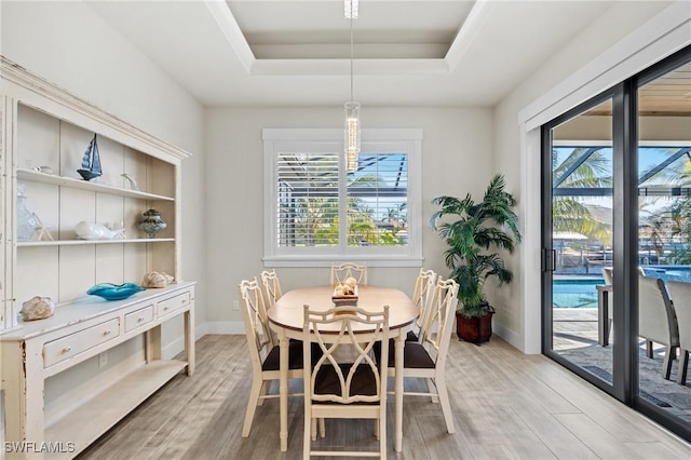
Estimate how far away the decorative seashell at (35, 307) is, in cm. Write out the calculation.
Endpoints: (20, 309), (54, 309)
Real span ≈ 17.7 cm
Span in the image = 54 - 20 = 34 px
Focal length ≈ 360 px
Depth = focal length * real span / span in the image = 360 * 17.7 / 34 = 187.4 cm
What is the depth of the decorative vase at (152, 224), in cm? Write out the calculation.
Endpoints: (138, 228), (160, 213)
Real span ≈ 23.3 cm
Span in the image = sqrt((160 - 138)^2 + (228 - 213)^2) = 27 px
Depth = focal length * real span / span in the image = 360 * 23.3 / 27 = 310.7 cm
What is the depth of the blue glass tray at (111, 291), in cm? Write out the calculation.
Endpoints: (87, 291), (143, 290)
Real span ≈ 37.8 cm
Span in the image = sqrt((143 - 87)^2 + (291 - 290)^2) = 56 px
Depth = focal length * real span / span in the image = 360 * 37.8 / 56 = 243.0 cm
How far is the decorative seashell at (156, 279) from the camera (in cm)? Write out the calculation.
Endpoints: (142, 279), (174, 279)
Real span ≈ 26.2 cm
Span in the image = 174 - 142 = 32 px
Depth = focal length * real span / span in the image = 360 * 26.2 / 32 = 294.8 cm
